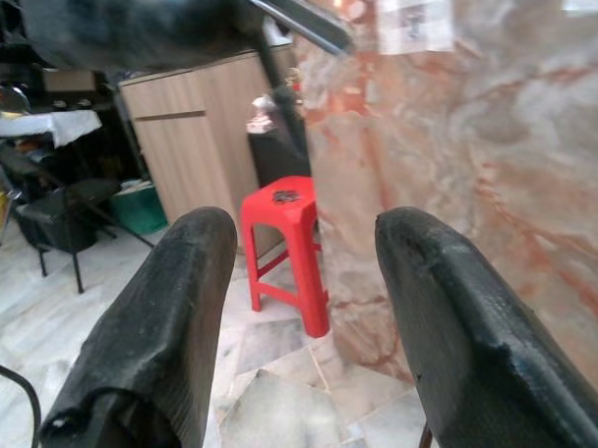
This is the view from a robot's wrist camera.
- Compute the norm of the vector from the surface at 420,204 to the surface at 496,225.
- Best guess: 4.6 in.
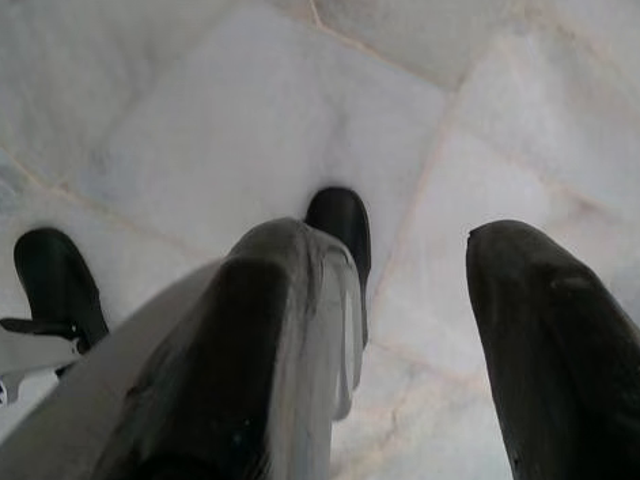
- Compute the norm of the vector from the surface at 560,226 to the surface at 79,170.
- Best guess: 21.5 in.
